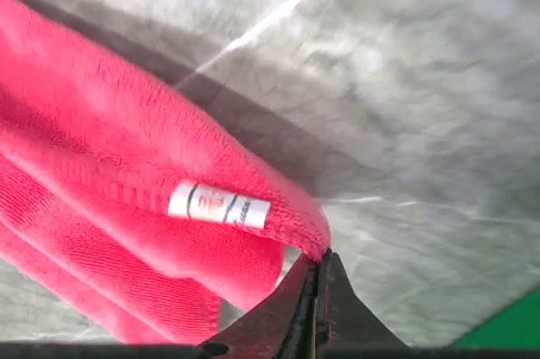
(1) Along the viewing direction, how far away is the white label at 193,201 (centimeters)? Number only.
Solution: 16.1
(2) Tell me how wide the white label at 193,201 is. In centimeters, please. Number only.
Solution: 1.1
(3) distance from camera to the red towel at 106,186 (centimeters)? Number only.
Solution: 17.3
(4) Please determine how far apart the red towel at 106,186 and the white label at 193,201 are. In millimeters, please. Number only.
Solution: 39
